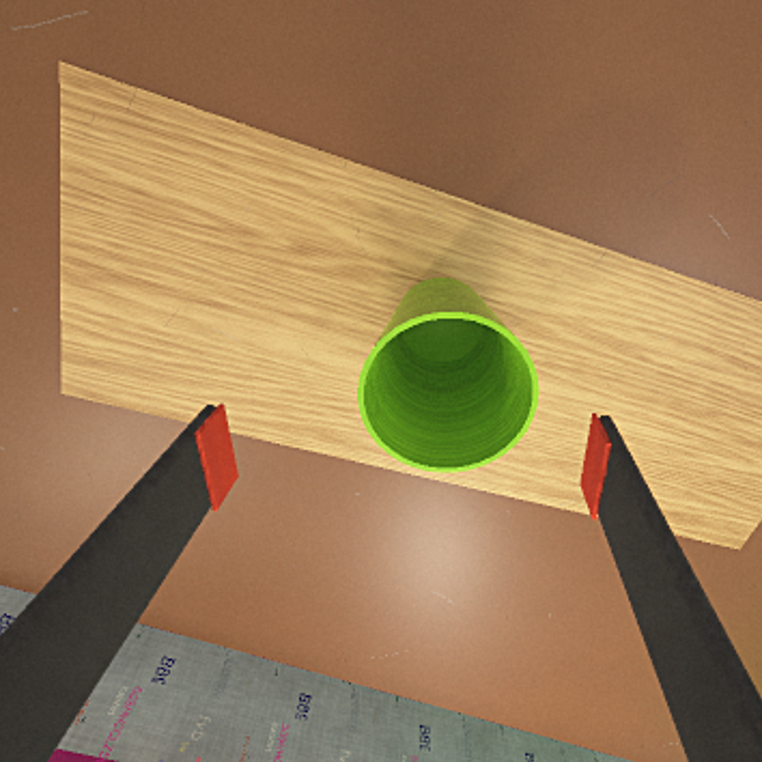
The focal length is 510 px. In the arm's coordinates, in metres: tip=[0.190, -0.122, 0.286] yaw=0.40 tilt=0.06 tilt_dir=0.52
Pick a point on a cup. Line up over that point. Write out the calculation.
Cup: at (446, 382)
Going straight down, the gripper lands at: (417, 258)
Error right in the picture ≈ 0.019 m
Error up in the picture ≈ -0.075 m
Picture right, in the arm's axes = (cos(yaw), sin(yaw)) = (cos(0.40), sin(0.40)) = (0.921, 0.389)
Picture up, in the arm's axes = (-sin(yaw), cos(yaw)) = (-0.389, 0.921)
Move = error right × picture right + error up × picture up = 0.019 × (0.921, 0.389) + (-0.075) × (-0.389, 0.921) = (0.047, -0.062) m
Goal = tip + move = (0.190, -0.122) + (0.047, -0.062) = (0.237, -0.184) m
Distance to move = √(0.047² + (-0.062)²) = 0.078 m
Lined up already (within 0.02 m)? 0.078 ≥ 0.02, so no
